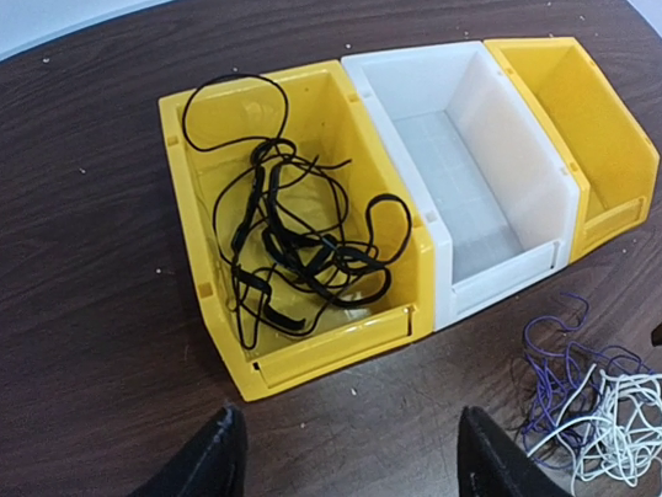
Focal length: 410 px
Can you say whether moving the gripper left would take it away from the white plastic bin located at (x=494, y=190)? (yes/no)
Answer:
Yes
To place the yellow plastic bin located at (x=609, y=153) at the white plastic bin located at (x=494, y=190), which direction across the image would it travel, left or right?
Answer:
Left
